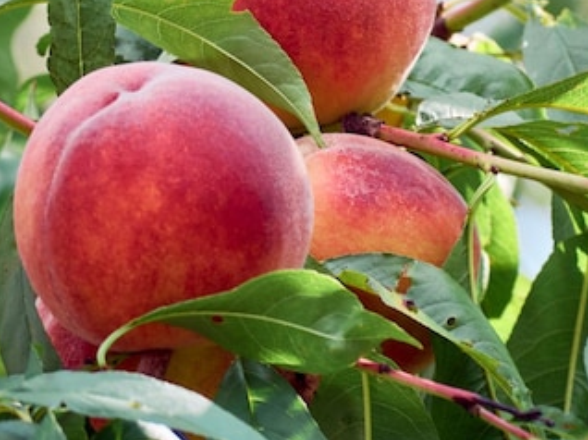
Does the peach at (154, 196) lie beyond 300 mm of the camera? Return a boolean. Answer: true
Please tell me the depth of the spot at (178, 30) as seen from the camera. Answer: around 663 mm
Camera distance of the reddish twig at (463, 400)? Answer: around 616 mm
